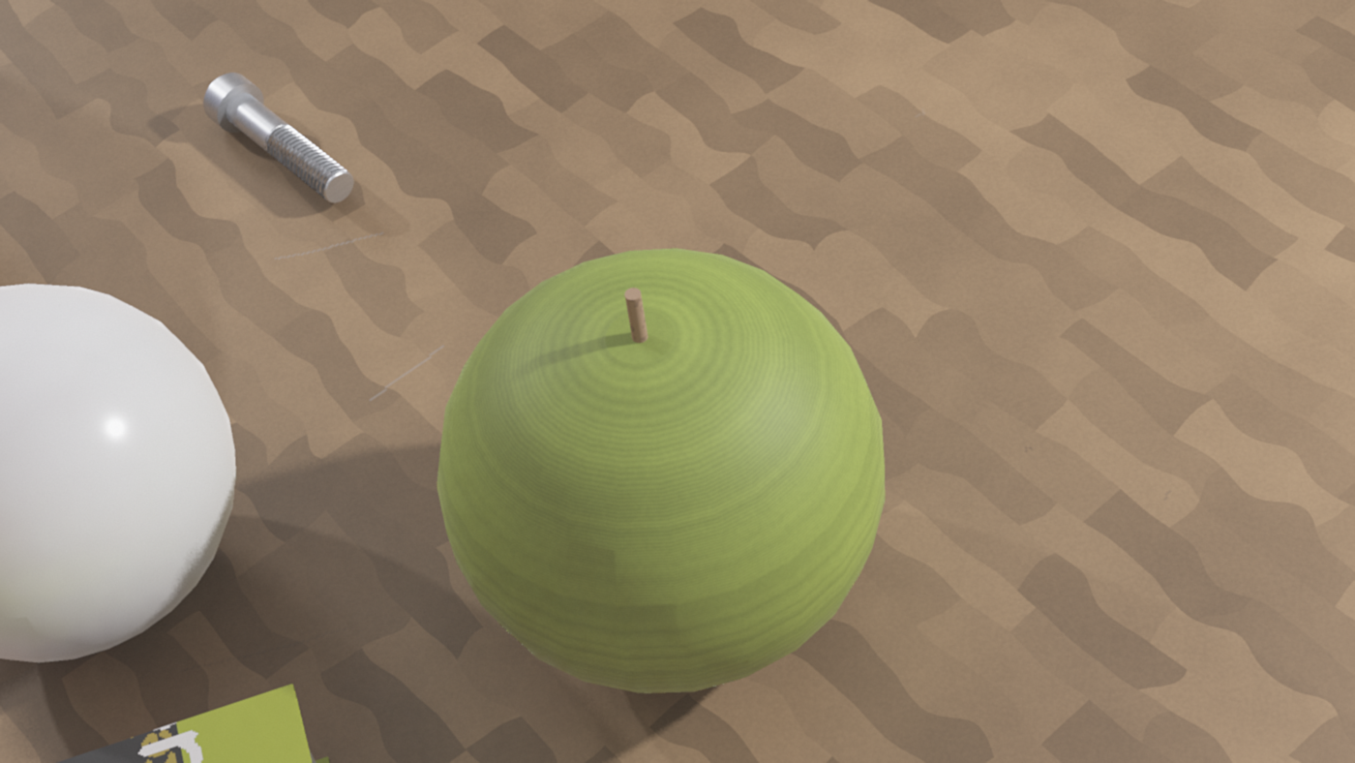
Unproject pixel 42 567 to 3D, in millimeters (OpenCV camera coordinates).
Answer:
(-103, 30, 314)

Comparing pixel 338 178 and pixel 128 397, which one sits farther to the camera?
pixel 338 178

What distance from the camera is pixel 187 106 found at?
451 mm

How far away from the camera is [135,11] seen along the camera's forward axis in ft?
1.559

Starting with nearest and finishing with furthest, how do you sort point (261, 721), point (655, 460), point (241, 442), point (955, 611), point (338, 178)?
point (655, 460) < point (261, 721) < point (955, 611) < point (241, 442) < point (338, 178)

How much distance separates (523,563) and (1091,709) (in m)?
0.104

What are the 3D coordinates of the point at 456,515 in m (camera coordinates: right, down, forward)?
(-0.036, 0.022, 0.312)

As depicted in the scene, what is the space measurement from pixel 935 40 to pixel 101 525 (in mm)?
223

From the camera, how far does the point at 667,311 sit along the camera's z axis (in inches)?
11.99

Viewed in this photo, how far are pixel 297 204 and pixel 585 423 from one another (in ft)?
0.513

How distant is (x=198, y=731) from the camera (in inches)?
12.38

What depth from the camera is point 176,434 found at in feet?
1.070

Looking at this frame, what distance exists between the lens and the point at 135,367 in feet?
1.066

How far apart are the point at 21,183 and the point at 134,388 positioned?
139mm

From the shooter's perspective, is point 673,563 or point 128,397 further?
point 128,397

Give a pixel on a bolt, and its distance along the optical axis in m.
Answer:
(274, 135), 0.428 m

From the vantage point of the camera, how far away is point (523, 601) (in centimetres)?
30.5

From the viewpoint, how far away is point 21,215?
1.421ft
